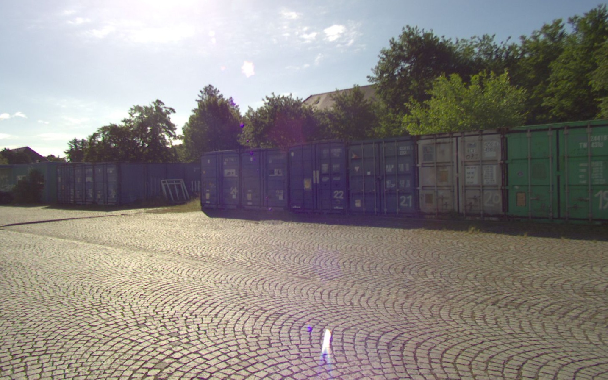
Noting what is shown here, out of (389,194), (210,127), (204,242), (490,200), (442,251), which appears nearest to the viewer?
(442,251)

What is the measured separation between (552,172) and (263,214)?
9.29 m

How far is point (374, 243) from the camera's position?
9151mm

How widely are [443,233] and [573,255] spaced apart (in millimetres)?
2935

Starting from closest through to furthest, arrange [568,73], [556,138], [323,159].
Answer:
[556,138] → [323,159] → [568,73]

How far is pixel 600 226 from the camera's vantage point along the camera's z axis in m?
10.8

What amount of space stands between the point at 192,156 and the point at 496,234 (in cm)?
4933

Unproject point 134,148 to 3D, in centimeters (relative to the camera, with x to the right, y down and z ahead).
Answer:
(-2545, -607, 6097)

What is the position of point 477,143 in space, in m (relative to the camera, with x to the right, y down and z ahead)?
(4.93, -1.31, 12.72)

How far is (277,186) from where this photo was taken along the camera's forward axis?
16761 mm

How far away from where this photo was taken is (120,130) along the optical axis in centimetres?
5978

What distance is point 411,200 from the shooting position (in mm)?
13870

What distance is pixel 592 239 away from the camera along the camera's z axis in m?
9.11

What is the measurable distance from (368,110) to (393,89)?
2787mm

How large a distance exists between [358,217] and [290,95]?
96.8ft

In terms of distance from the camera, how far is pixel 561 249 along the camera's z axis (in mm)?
8120

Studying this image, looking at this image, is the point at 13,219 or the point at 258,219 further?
the point at 13,219

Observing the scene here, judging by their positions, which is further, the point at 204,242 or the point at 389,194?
the point at 389,194

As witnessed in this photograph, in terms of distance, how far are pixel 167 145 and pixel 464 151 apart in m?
57.1

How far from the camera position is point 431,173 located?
531 inches

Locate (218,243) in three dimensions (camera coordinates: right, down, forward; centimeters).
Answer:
(-197, 119, 962)

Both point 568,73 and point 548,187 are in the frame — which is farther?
point 568,73

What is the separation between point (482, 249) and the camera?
8169 millimetres
